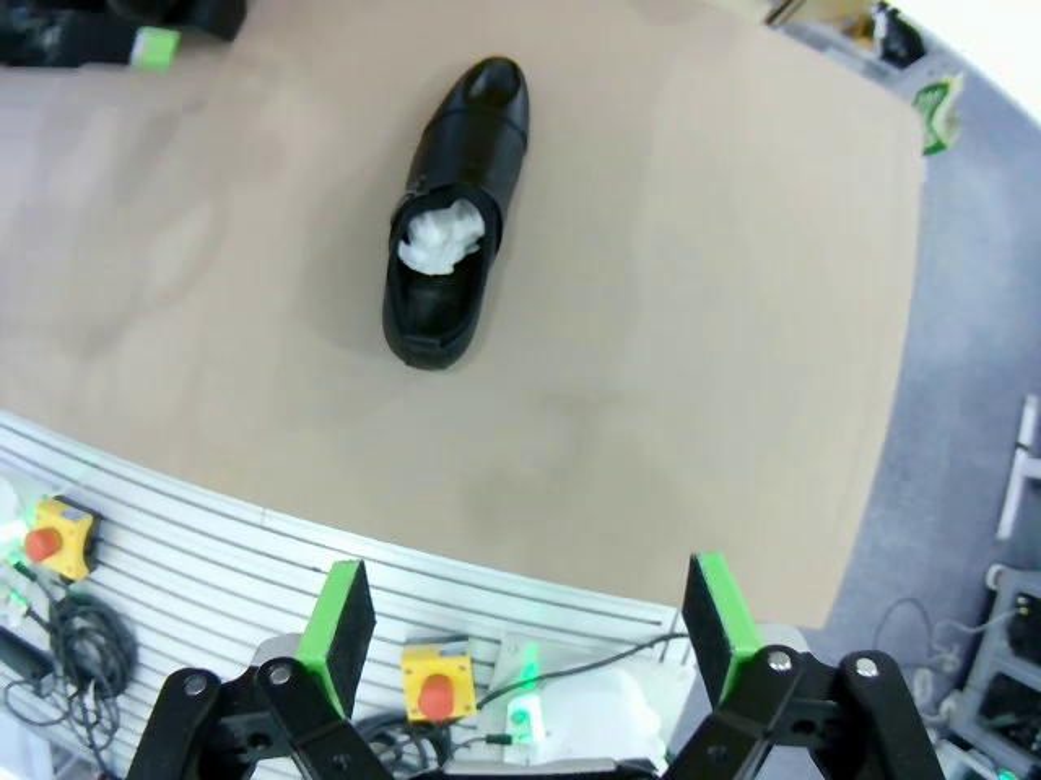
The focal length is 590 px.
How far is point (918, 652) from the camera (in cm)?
153.4
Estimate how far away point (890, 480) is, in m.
1.493
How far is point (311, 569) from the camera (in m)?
0.608
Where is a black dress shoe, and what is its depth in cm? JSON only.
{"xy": [472, 150], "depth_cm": 41.1}
